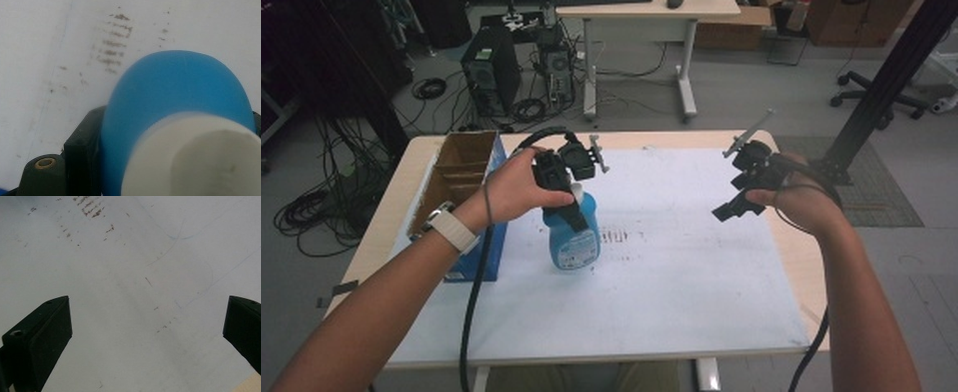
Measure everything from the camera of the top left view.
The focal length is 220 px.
how far is the spot at pixel (51, 133) from the spot at pixel (94, 28) in real life About 14cm.
Straight-line distance, the spot at pixel (54, 132) to the spot at pixel (114, 191)? About 22cm.
The spot at pixel (51, 133) is less than 15cm from camera, true? Reply YES or NO. NO.
How far into the scene is the spot at pixel (41, 49), counting from the camera? About 28cm.
what's the real distance the spot at pixel (64, 18) to the spot at pixel (112, 6) About 6cm.
Taking the spot at pixel (114, 191) as the closer one, how much farther is the spot at pixel (94, 28)? About 20cm.
Give me the depth of the spot at pixel (64, 18). About 27cm.
